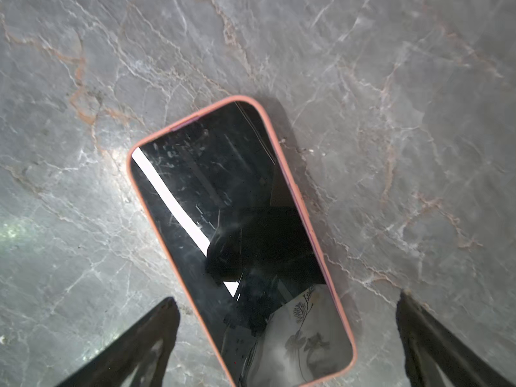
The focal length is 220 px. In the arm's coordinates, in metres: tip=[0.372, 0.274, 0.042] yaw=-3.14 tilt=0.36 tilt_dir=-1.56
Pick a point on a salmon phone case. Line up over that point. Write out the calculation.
Salmon phone case: at (237, 98)
Where the gripper would land: (283, 281)
Offset right in the image ≈ -0.022 m
Offset up in the image ≈ 0.087 m
Image right, in the arm's axes = (cos(yaw), sin(yaw)) = (cos(-3.14), sin(-3.14)) = (-1.000, -0.002)
Image up, in the arm's axes = (-sin(yaw), cos(yaw)) = (0.002, -1.000)
Move = offset right × image right + offset up × image up = -0.022 × (-1.000, -0.002) + 0.087 × (0.002, -1.000) = (0.022, -0.087) m
New position = tip + move = (0.372, 0.274) + (0.022, -0.087) = (0.394, 0.187) m
Length of the move = √(0.022² + (-0.087)²) = 0.090 m
Lined up already (within 0.02 m)? 0.090 ≥ 0.02, so no
